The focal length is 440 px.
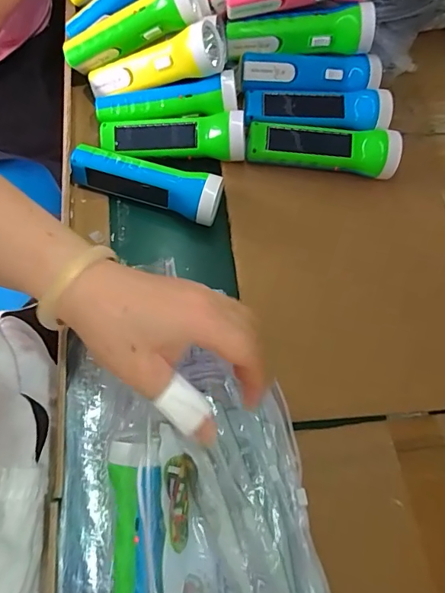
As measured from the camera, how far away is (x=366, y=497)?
39.5 centimetres

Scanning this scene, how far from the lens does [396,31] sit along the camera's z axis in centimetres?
55.3

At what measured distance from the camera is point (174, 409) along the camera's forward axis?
0.267 metres

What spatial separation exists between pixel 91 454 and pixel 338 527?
21.1 centimetres

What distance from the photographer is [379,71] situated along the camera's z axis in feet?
1.686

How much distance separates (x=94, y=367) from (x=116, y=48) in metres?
0.358

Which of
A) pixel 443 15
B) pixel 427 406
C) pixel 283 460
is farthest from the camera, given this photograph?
pixel 443 15

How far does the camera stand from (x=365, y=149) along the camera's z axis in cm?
47.6

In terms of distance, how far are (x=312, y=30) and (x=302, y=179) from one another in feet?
0.551

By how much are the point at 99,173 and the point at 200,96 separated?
0.142 meters

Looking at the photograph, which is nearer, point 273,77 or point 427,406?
point 427,406

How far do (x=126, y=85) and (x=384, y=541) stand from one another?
51.6 cm

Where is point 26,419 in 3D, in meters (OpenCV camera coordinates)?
(-0.148, 0.091, 0.334)

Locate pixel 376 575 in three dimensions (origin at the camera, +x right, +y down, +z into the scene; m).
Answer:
(0.117, 0.214, 0.374)

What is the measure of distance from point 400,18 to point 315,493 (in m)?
0.552

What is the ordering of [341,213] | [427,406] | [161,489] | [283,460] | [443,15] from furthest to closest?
[443,15] > [341,213] > [427,406] > [283,460] > [161,489]

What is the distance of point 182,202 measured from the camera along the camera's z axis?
460mm

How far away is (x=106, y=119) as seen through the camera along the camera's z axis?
1.569 feet

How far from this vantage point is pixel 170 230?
49.0cm

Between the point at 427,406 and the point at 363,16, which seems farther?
the point at 363,16

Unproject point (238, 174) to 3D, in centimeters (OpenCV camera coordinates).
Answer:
(1.8, -13.8, 48.9)

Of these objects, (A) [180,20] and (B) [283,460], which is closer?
(B) [283,460]

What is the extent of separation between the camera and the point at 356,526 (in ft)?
1.269
